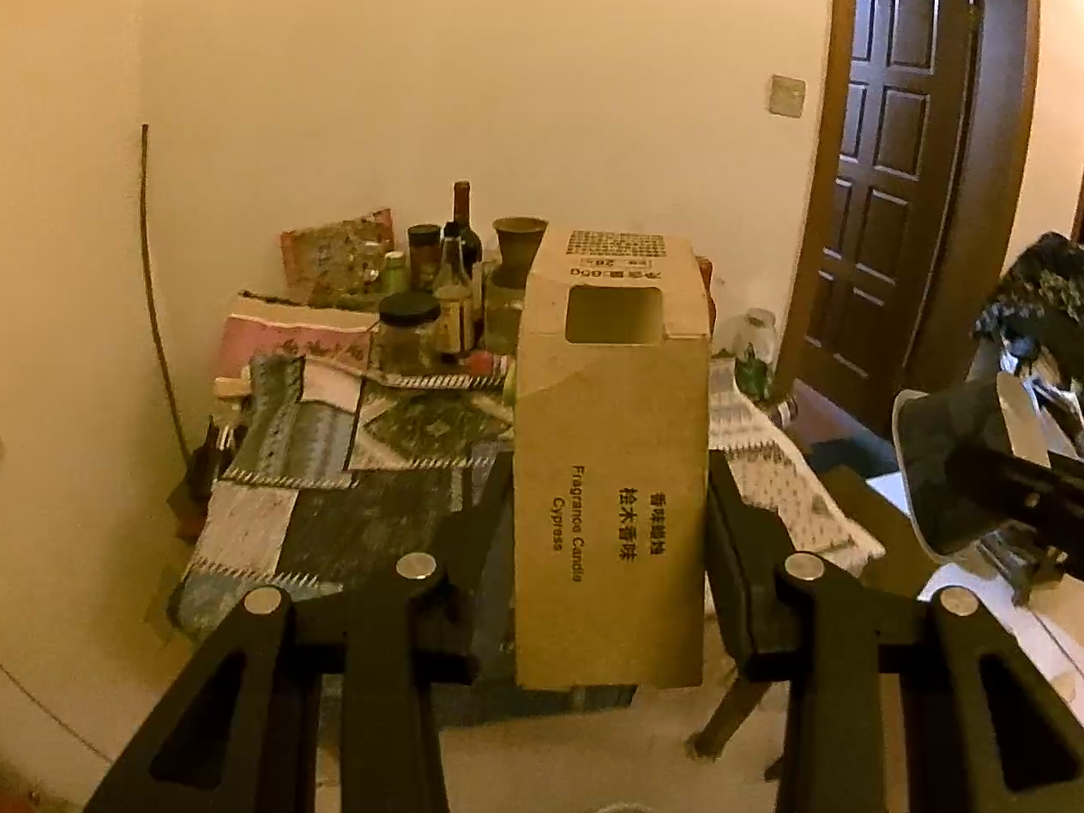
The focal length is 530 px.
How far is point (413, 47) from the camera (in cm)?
79.0
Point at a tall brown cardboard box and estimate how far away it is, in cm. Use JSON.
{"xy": [612, 356], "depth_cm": 10.0}
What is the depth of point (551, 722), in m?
0.857
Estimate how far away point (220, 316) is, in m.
0.873
